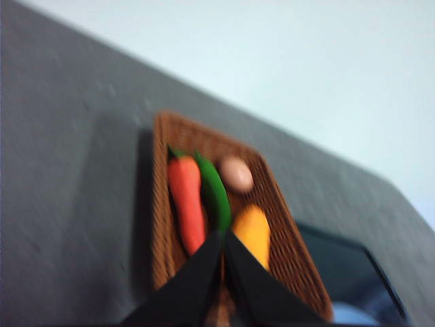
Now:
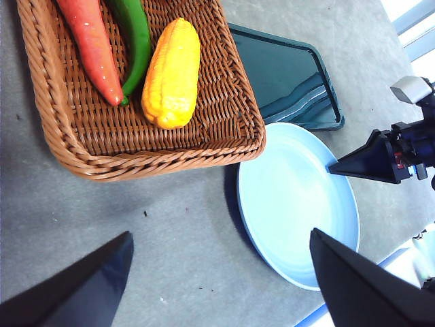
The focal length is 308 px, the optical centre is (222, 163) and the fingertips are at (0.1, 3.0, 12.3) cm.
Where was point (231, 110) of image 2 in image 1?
[297, 283]
